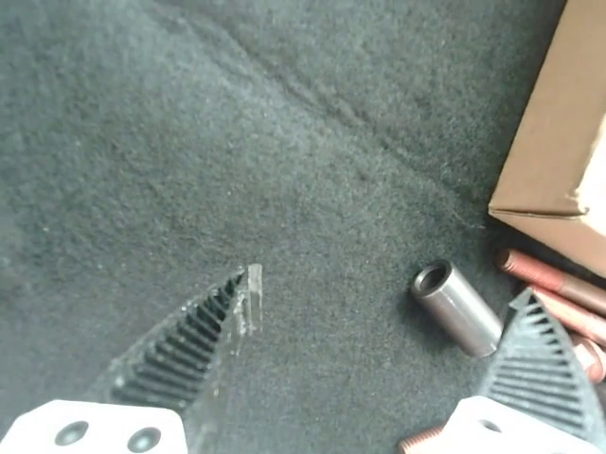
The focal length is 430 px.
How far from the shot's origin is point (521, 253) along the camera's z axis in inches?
5.93

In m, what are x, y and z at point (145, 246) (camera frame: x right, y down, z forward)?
(-0.040, 0.007, 0.116)

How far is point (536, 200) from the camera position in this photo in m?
0.128

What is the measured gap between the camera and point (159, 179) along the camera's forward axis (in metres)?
0.116

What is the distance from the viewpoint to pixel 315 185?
130 millimetres

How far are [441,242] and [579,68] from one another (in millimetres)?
68

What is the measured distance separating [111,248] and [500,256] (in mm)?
125

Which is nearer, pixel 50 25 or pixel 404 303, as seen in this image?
pixel 50 25

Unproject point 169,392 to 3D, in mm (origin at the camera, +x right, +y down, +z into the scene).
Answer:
(-24, 34, 84)

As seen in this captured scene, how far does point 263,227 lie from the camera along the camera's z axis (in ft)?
0.412

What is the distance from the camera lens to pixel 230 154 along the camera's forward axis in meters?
0.122

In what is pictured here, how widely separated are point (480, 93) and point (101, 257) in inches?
5.11

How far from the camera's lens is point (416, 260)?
0.465ft

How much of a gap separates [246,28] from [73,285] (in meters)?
0.084

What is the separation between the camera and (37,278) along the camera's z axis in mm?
109

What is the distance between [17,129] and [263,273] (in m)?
0.073

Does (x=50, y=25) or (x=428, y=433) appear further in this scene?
(x=428, y=433)

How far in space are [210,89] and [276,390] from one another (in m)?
0.089

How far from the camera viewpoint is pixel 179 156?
0.386 feet

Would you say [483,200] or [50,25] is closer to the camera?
[50,25]

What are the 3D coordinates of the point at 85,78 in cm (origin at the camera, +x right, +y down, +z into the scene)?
(-5.3, -3.6, 11.0)
